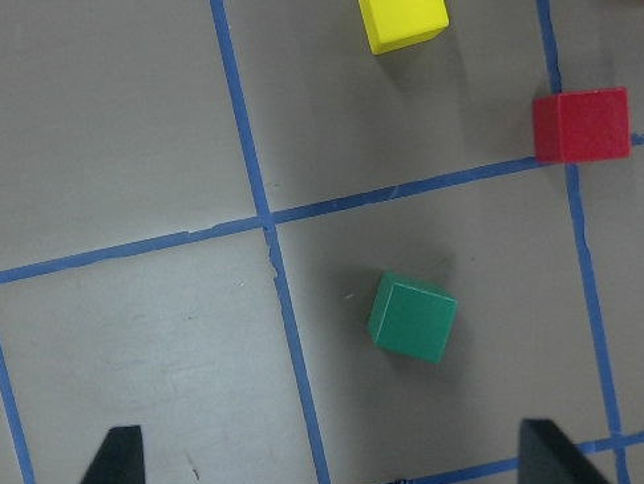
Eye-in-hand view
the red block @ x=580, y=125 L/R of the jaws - Right
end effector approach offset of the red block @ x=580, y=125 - 285 mm
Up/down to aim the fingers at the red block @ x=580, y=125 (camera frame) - Up
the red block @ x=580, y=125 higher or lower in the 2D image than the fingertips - Higher
